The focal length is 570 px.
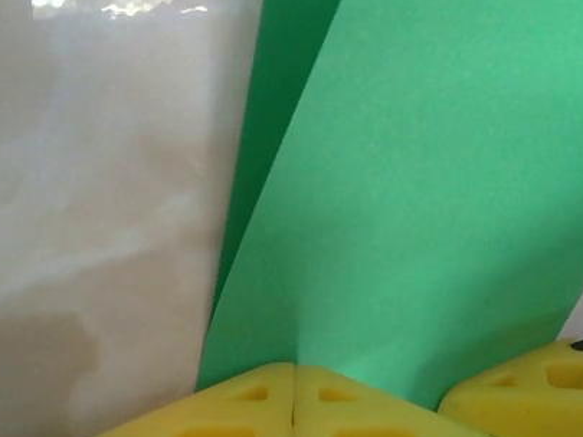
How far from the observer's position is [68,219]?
0.06 m

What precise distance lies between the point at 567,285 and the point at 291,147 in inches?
2.86

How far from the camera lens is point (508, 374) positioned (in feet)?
0.37

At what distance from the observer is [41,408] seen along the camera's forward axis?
0.07 meters

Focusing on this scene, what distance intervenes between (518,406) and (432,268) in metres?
0.03

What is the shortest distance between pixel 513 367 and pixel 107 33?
0.320 ft

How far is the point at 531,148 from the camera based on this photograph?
3.61 inches

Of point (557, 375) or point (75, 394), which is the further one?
point (557, 375)

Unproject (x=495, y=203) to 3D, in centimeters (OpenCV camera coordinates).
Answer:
(3.4, -0.3, 9.5)

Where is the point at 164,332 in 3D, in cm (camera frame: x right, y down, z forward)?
(-1.7, 1.5, 7.8)

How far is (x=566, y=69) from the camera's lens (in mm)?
86

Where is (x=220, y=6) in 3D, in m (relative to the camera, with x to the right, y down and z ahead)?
(-0.008, -0.025, 0.065)

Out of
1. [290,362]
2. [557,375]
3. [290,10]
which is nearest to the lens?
[290,10]

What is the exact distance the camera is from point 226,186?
7.5cm

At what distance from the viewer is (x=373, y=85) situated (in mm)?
75

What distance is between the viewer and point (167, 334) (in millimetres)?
78

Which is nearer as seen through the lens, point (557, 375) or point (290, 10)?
point (290, 10)

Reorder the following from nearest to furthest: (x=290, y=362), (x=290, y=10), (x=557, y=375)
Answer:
(x=290, y=10), (x=290, y=362), (x=557, y=375)

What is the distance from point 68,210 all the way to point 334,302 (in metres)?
0.04

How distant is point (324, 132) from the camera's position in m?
0.07

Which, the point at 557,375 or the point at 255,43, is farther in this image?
the point at 557,375

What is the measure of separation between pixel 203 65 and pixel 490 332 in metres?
0.08
